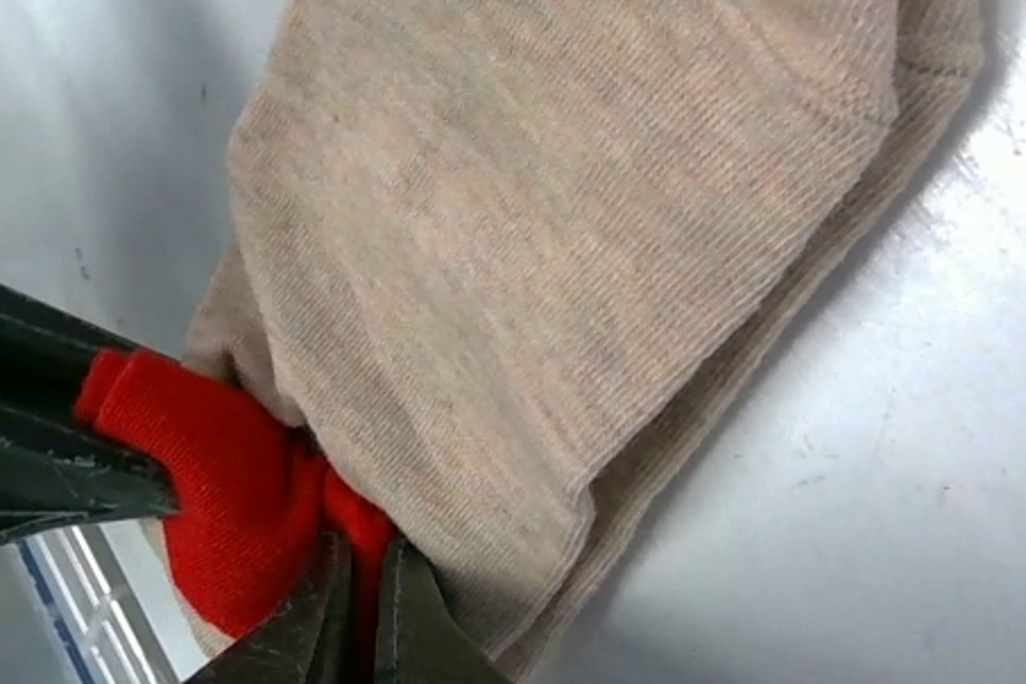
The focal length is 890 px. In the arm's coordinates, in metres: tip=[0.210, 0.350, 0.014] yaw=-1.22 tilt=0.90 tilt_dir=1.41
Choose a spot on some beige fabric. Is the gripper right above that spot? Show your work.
Beige fabric: at (558, 152)
Where the gripper would land: (409, 537)
Gap right in the image ≈ 0.028 m
Gap up in the image ≈ 0.068 m
Image right, in the arm's axes = (cos(yaw), sin(yaw)) = (cos(-1.22), sin(-1.22)) = (0.344, -0.939)
Image up, in the arm's axes = (-sin(yaw), cos(yaw)) = (0.939, 0.344)
Move = gap right * image right + gap up * image up = 0.028 * (0.344, -0.939) + 0.068 * (0.939, 0.344) = (0.073, -0.003) m
New position = tip + move = (0.210, 0.350) + (0.073, -0.003) = (0.283, 0.347) m
Distance to move = sqrt(0.073^2 + (-0.003)^2) = 0.073 m
Lined up (within 0.02 m)? 0.073 >= 0.02, so no
